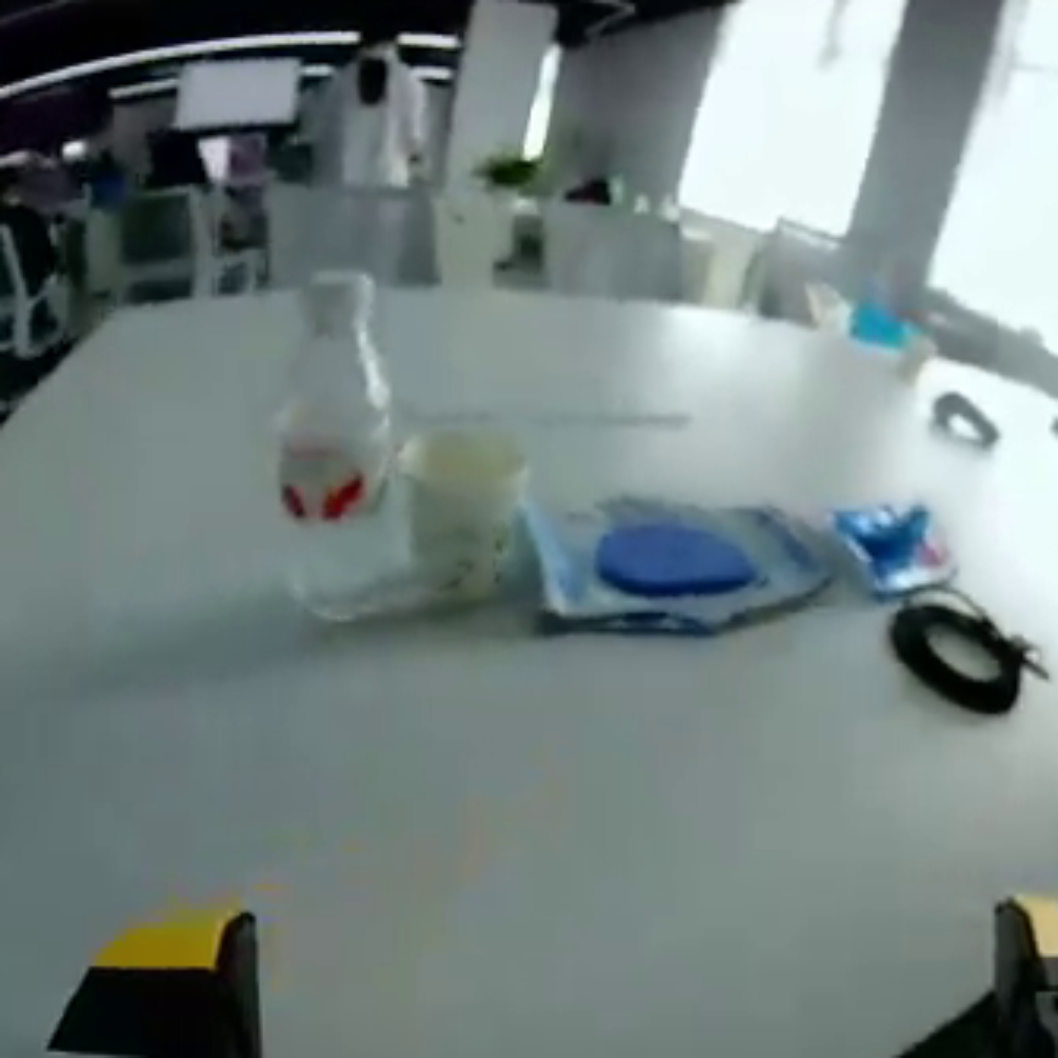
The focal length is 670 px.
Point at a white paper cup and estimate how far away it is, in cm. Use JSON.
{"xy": [440, 510], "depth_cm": 32.2}
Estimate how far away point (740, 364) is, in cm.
91.4
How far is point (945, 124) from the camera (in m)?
2.033
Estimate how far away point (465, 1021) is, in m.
0.199
